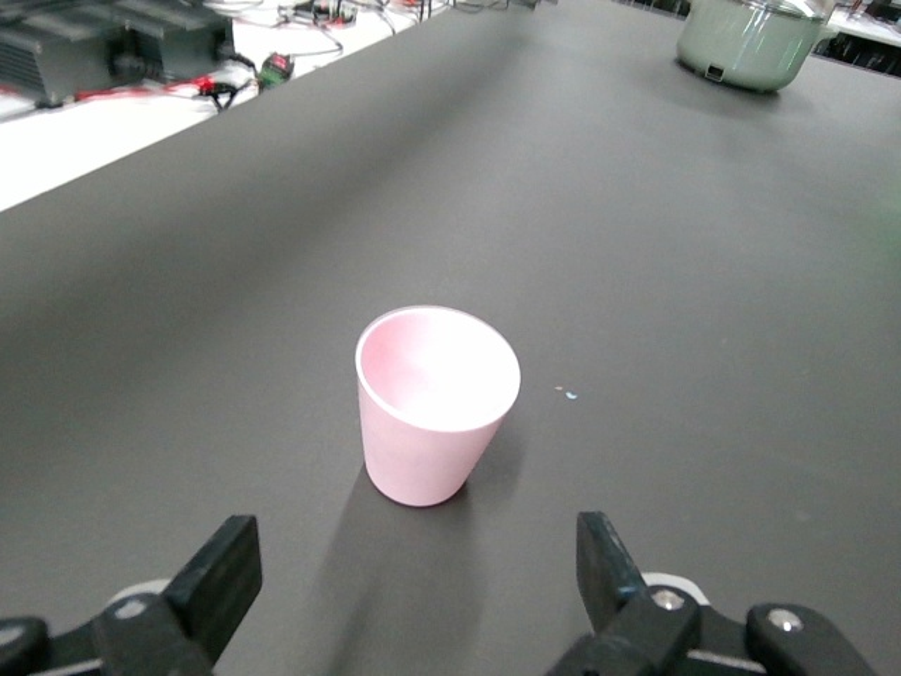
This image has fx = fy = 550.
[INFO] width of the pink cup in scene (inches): 2.7
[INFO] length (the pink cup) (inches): 3.8
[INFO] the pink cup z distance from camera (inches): 11.4
